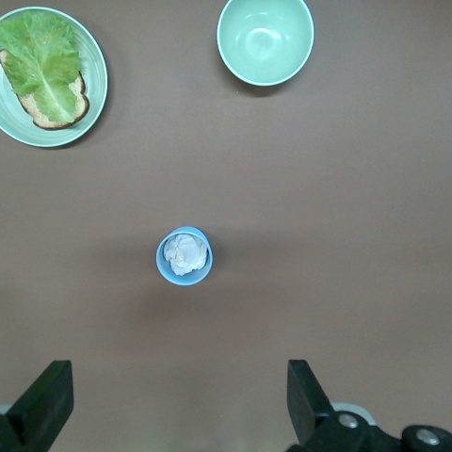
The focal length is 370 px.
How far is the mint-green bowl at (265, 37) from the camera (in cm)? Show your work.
Physical size ~ 13.3 cm
Opposite edges: (217, 42), (313, 42)
Size in pixels = 313 - 217 = 96 px
Distance = focal length * physical size / size in pixels = 370 * 13.3 / 96 = 51.3 cm
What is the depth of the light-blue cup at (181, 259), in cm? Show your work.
Physical size ~ 8.6 cm
Opposite edges: (164, 277), (206, 236)
Size in pixels = sqrt((206 - 164)**2 + (277 - 236)**2) = 59 px
Distance = focal length * physical size / size in pixels = 370 * 8.6 / 59 = 53.9 cm
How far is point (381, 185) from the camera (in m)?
0.592
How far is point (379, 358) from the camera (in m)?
0.648
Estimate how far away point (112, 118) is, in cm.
57.8
